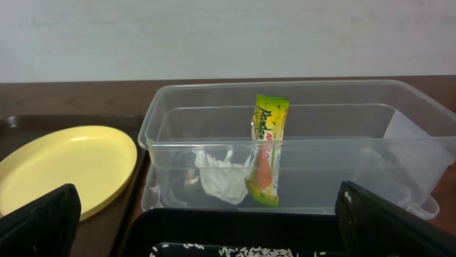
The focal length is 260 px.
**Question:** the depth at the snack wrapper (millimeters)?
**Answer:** 324

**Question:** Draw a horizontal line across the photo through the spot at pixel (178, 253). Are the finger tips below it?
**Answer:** no

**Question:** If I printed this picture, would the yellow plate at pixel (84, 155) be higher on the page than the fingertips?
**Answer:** yes

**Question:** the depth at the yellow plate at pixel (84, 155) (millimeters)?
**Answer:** 382

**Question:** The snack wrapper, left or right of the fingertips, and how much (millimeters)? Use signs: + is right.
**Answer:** +80

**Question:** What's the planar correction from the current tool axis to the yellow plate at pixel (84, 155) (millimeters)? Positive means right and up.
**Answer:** -175, -148

